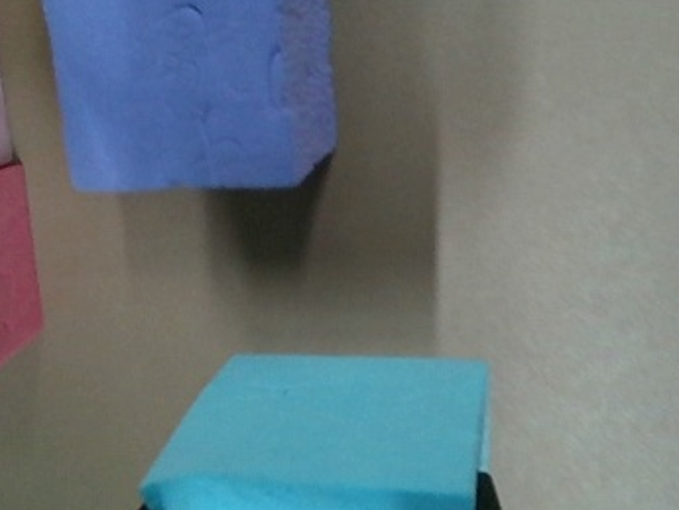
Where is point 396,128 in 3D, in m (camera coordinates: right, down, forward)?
(0.018, -0.038, 0.232)

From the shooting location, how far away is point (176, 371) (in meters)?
0.271

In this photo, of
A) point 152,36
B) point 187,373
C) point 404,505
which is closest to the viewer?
point 404,505

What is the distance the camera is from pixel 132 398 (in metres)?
0.277

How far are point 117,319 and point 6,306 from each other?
0.118 feet

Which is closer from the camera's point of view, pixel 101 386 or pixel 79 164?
pixel 79 164

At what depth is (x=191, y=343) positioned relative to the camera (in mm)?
266

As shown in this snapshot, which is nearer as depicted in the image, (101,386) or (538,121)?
(538,121)

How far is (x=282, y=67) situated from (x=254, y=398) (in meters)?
0.075

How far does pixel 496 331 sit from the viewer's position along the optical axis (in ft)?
0.805

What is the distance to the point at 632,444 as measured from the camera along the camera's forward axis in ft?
0.813

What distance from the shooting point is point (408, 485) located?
127 millimetres

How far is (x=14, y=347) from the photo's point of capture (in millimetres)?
256

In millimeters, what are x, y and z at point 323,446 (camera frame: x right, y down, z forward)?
(-3, 35, 139)

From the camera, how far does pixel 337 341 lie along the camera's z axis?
25.6cm

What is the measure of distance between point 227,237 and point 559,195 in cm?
10.7

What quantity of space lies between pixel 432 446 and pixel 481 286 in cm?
10.8

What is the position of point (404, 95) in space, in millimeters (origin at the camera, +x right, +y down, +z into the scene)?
(20, -48, 229)

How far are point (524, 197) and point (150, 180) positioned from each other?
0.111 meters

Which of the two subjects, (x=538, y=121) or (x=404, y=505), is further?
(x=538, y=121)

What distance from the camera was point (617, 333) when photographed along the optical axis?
0.238 meters

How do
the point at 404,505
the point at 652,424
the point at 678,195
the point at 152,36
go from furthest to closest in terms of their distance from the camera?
1. the point at 652,424
2. the point at 678,195
3. the point at 152,36
4. the point at 404,505

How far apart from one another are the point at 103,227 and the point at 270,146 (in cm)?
10.0
